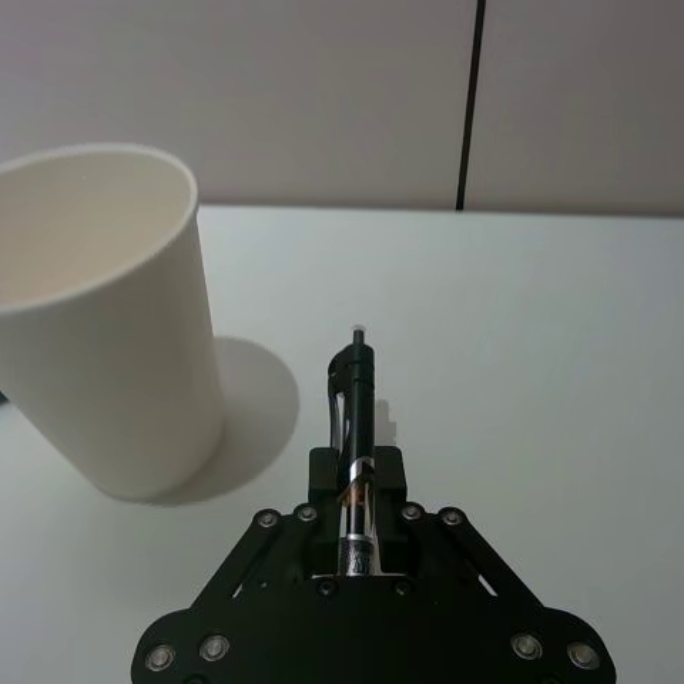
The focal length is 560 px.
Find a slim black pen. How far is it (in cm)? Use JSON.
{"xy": [352, 406], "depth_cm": 17.3}
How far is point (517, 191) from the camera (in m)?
0.34
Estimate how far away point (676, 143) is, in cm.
30.4
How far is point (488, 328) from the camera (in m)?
0.28
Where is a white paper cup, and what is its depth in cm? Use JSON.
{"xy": [90, 315], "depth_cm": 14.6}
